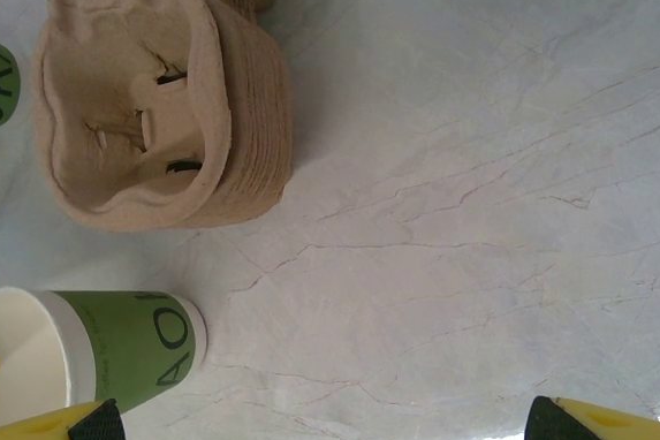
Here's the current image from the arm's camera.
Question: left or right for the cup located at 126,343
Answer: Left

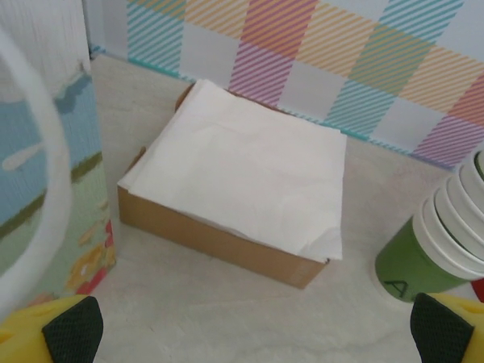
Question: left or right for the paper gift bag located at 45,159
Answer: Left

